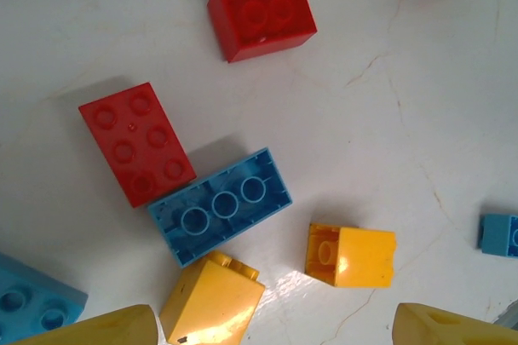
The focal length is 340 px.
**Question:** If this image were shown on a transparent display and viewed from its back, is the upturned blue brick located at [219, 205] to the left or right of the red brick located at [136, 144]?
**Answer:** left

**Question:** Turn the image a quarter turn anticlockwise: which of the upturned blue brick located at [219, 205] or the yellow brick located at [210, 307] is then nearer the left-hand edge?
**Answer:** the upturned blue brick

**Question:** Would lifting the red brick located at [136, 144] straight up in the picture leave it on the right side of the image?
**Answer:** no

